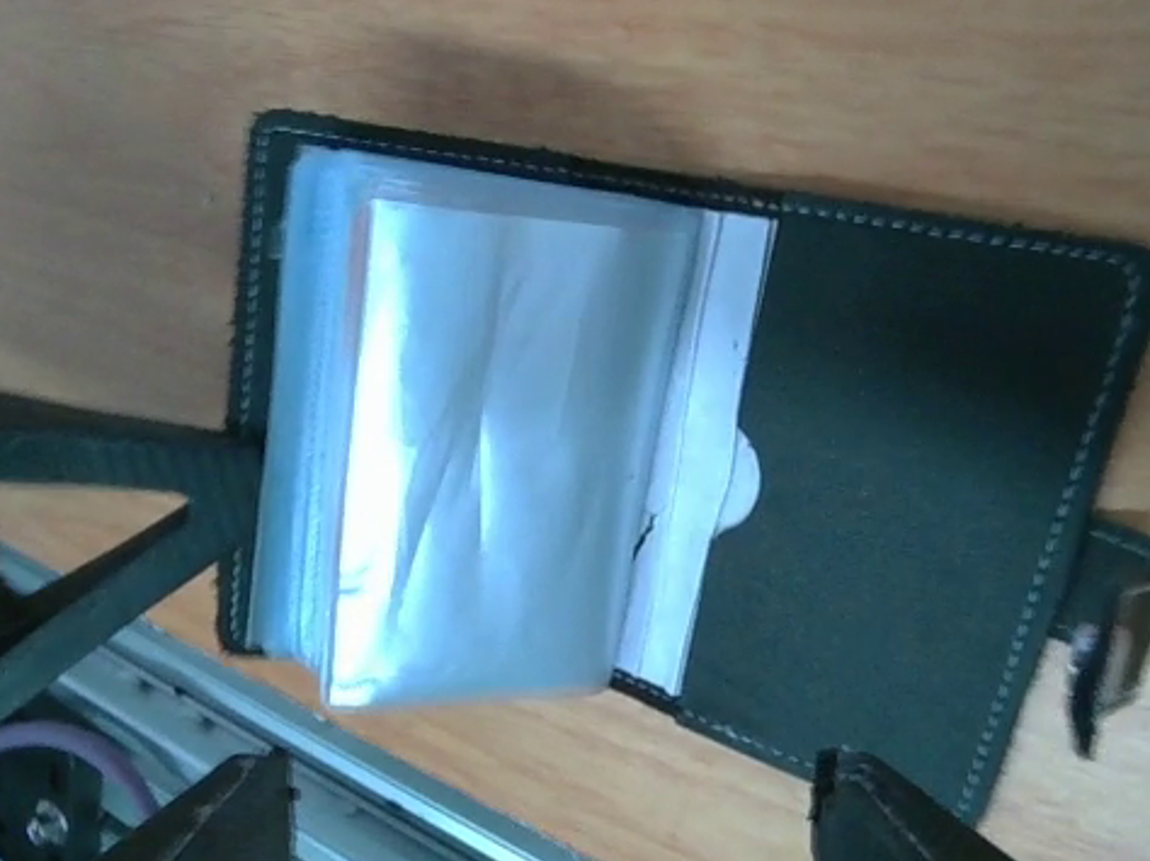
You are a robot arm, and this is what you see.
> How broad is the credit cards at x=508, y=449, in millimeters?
My estimate is 72 mm.
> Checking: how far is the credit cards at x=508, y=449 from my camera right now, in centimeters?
Estimated at 16.8 cm.
